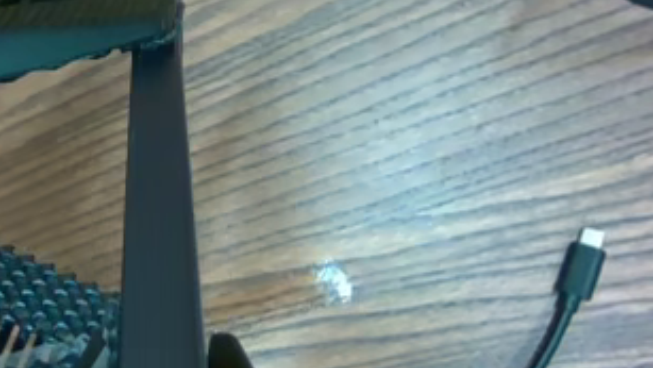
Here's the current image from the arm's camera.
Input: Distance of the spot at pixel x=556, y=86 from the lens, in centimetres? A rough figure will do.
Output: 30 centimetres
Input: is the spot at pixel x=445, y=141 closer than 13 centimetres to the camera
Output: no
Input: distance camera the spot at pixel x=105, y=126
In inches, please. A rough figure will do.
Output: 12 inches
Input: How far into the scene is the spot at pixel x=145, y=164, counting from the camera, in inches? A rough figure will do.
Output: 3 inches
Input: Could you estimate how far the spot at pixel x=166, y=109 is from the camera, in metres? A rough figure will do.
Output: 0.10 metres
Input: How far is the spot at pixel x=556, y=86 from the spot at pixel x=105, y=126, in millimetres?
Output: 197 millimetres
